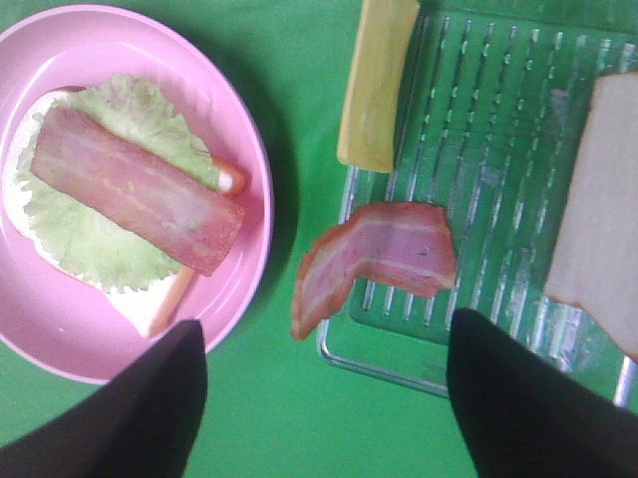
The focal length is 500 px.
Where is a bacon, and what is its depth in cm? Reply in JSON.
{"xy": [114, 176], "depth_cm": 27.4}
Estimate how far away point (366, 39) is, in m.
0.194
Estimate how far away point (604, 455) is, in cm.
6.3
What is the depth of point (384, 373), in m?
0.282
